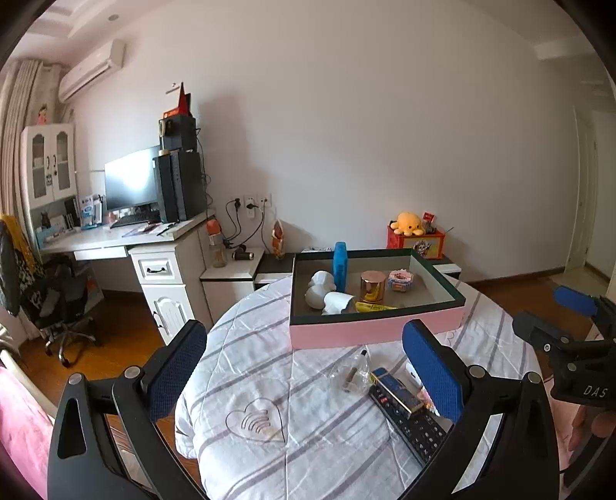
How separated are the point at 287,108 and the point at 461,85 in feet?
4.18

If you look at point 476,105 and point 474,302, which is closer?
point 474,302

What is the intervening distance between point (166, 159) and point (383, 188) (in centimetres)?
123.8

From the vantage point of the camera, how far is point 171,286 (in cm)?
100.9

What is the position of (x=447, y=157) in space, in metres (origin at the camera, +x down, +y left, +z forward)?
(-0.635, -0.963, 1.270)

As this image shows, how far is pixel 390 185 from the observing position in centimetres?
135.4

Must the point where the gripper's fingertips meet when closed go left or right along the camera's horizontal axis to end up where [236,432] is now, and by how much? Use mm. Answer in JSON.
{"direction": "left", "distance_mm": 70}

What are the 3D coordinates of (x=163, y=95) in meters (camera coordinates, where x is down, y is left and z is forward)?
(-1.068, 0.936, 1.139)

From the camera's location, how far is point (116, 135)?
1209 mm

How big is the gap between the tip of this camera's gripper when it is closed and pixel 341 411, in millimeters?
173

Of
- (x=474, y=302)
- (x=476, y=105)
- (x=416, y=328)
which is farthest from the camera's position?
(x=476, y=105)

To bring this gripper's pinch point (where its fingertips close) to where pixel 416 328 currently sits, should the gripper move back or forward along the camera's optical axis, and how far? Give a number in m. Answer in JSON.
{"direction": "back", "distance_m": 0.036}

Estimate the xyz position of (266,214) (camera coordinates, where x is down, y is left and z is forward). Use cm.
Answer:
(-23.1, 21.6, 142.5)

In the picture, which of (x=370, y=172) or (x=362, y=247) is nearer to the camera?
(x=370, y=172)

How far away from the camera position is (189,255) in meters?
1.07

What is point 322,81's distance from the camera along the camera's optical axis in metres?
1.14

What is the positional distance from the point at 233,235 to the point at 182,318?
2.022ft

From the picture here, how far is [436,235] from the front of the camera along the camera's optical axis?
1245 millimetres

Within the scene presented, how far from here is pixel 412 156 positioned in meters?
1.28

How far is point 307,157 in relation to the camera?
130.7 centimetres

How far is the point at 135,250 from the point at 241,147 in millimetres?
832

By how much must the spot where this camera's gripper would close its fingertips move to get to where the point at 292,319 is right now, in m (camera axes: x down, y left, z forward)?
(0.055, 0.013, 0.181)

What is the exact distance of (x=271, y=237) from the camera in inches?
57.84

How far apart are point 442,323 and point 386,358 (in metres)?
0.11

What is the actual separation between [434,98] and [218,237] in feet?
5.29

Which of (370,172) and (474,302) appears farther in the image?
(370,172)

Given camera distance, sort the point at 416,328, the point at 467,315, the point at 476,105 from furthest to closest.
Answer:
the point at 476,105 > the point at 467,315 > the point at 416,328
